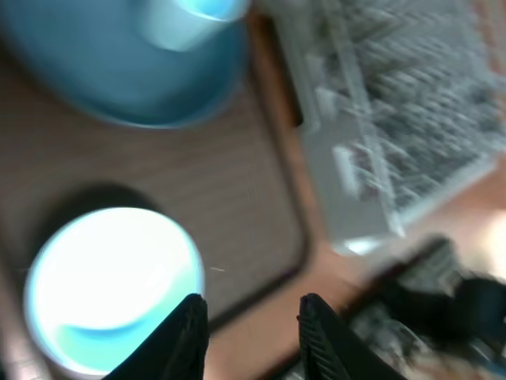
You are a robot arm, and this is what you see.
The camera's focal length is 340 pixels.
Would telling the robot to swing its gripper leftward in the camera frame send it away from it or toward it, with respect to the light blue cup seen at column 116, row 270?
Toward it.
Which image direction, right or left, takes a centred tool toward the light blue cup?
Left.
